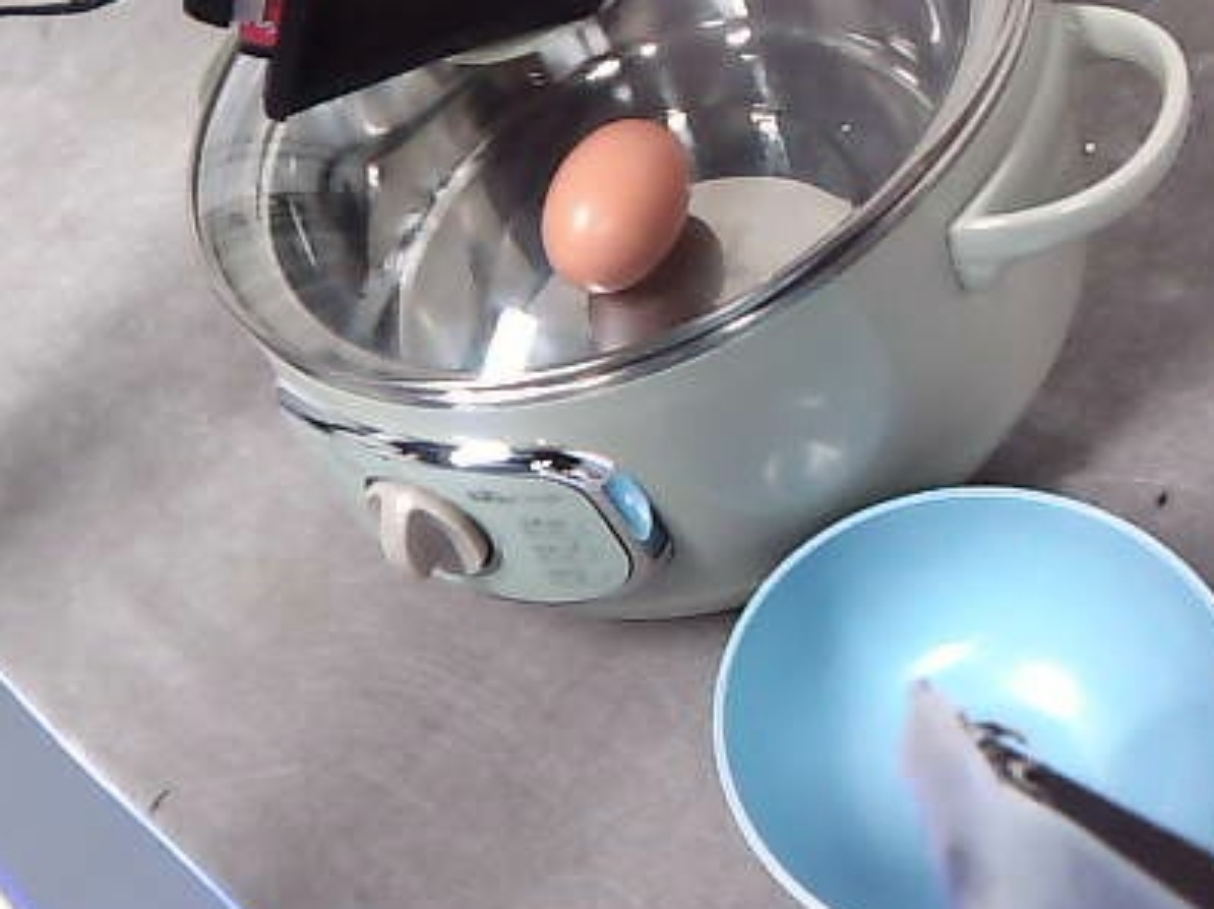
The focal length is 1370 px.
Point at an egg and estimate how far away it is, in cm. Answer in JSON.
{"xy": [620, 187], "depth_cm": 41.3}
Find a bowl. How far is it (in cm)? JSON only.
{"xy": [1041, 608], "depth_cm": 36.0}
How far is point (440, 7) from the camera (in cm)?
34.3
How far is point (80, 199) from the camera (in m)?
0.688
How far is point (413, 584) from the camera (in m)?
0.479
